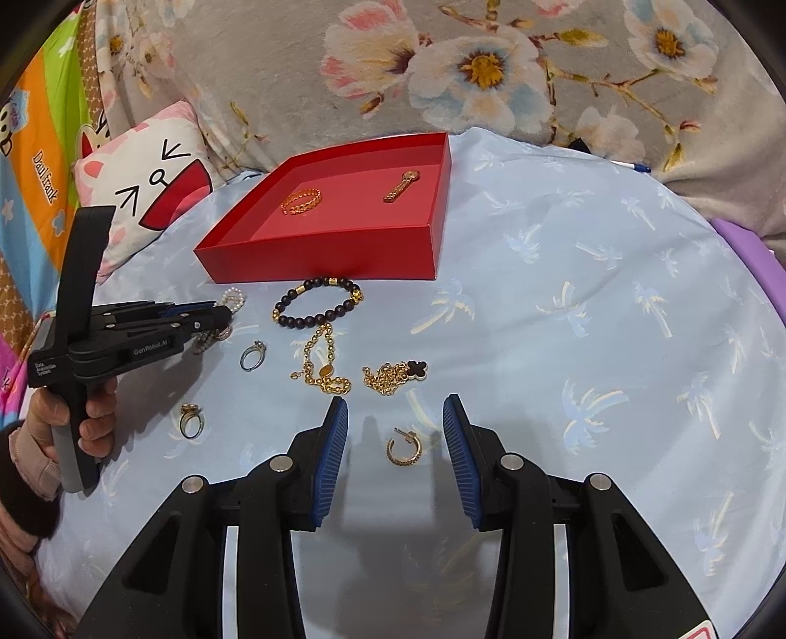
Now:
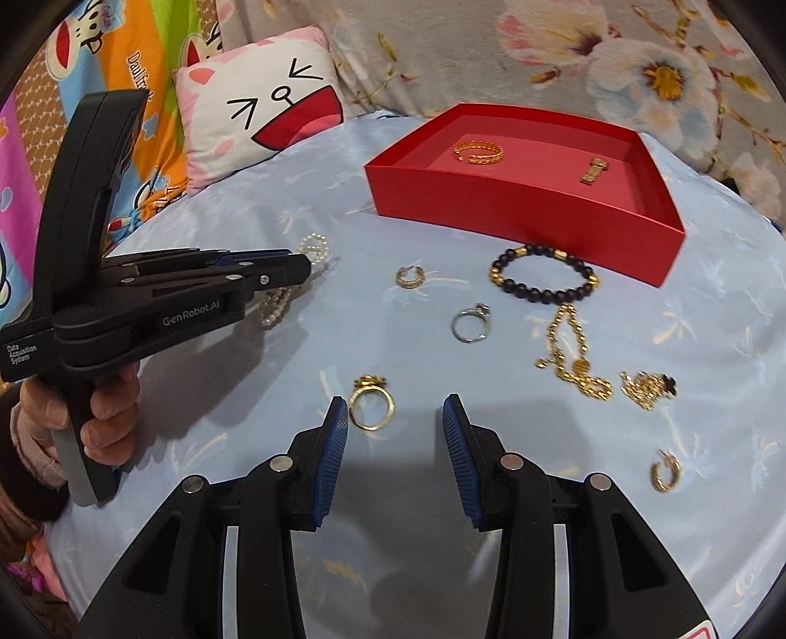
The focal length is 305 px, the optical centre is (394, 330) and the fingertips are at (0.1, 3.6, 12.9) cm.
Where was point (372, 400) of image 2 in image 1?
[192, 420]
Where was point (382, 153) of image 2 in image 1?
[210, 232]
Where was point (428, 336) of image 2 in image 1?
[227, 372]
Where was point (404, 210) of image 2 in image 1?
[231, 276]
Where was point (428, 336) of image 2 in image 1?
[226, 372]
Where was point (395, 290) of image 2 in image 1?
[214, 343]
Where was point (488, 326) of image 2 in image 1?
[262, 355]
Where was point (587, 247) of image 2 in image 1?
[363, 267]
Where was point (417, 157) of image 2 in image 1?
[244, 225]
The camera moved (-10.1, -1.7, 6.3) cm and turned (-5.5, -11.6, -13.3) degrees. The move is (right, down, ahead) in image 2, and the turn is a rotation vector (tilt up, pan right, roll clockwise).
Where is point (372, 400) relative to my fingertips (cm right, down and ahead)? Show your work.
In image 1: (192, 420)
Lens distortion: too large to triangulate
Estimated depth ≈ 13.9 cm
Right of the camera = (x − centre x) × depth / focal length = (372 − 394) × 13.9 / 305 = -1.0 cm
Down from the camera = (y − centre y) × depth / focal length = (400 − 330) × 13.9 / 305 = 3.2 cm
Offset = (right, down, depth) − fingertips = (-1.0, 3.2, 13.9) − (0.1, 3.6, 12.9) = (-1.1, -0.4, 1.0) cm
Between the fingers? maybe
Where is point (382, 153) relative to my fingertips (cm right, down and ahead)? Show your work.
In image 1: (210, 232)
Lens distortion: too large to triangulate
Estimated depth ≈ 22.8 cm
Right of the camera ≈ -1.0 cm
Down from the camera ≈ -15.1 cm
Offset = (right, down, depth) − fingertips = (-1.0, -15.1, 22.8) − (0.1, 3.6, 12.9) = (-1.1, -18.7, 9.9) cm
Between the fingers? no
